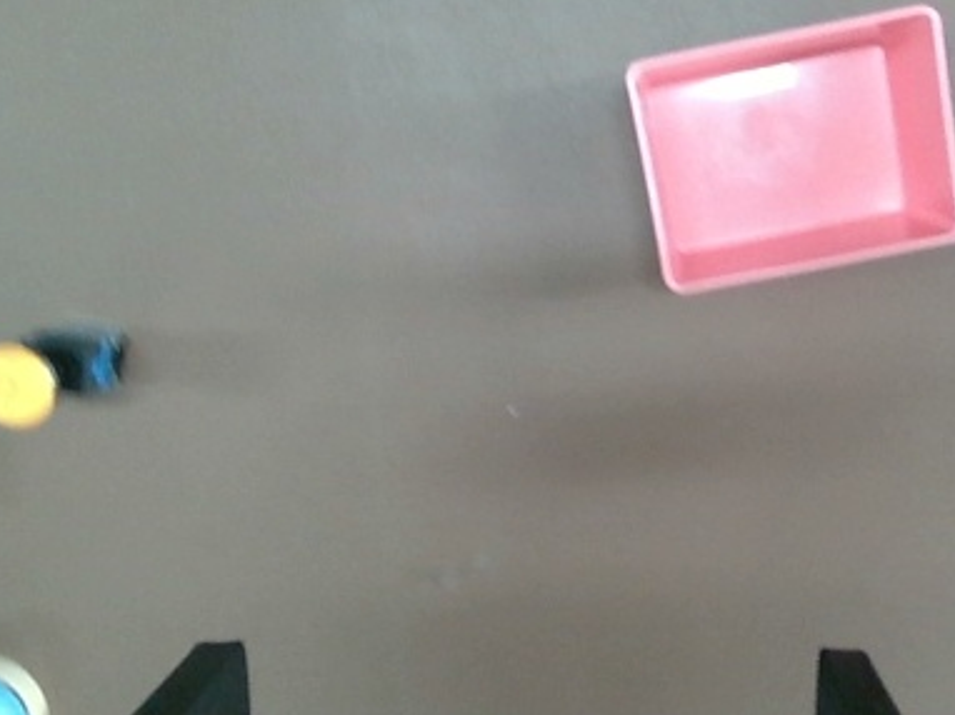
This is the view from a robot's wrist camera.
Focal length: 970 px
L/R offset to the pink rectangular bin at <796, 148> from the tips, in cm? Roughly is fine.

12 centimeters to the right

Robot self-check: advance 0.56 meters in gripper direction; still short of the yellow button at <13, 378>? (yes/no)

No

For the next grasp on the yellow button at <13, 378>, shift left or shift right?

Left

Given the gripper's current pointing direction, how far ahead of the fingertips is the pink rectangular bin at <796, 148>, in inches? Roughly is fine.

14 inches

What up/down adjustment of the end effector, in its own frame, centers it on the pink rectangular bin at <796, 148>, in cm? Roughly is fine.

11 centimeters up

